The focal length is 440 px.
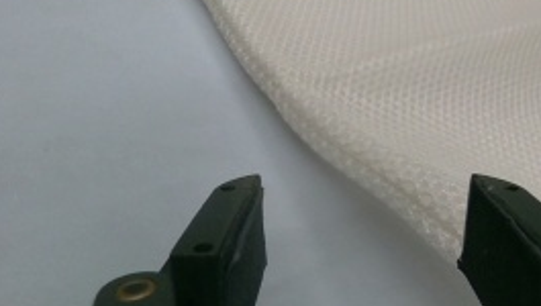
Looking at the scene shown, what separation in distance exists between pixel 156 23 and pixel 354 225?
127 mm

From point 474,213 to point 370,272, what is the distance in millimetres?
73

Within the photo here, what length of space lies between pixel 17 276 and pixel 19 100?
6.9 centimetres

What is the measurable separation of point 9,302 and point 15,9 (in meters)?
0.127

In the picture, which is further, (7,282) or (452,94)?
(452,94)

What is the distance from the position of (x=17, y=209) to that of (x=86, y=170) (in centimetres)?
2.4

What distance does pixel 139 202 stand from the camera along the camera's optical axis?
16.0cm

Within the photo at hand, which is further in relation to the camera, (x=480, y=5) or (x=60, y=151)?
(x=480, y=5)

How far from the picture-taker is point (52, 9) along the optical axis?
206 mm

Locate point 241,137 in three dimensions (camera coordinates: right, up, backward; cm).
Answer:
(-1.1, 0.6, -17.9)

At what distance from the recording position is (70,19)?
20.4 cm

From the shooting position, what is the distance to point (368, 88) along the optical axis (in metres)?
0.199

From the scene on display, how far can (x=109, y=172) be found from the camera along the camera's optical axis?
0.542 ft

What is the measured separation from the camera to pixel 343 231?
0.530 feet

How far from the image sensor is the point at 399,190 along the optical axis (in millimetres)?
150

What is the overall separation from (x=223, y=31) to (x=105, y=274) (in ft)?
0.383

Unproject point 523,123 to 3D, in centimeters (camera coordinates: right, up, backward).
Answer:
(12.5, 1.5, -20.6)

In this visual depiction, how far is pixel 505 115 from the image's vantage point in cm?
20.8

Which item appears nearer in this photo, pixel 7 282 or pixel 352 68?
pixel 7 282

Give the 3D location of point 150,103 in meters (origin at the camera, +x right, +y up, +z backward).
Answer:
(-0.047, 0.020, -0.185)

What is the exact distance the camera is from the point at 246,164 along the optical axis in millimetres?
172
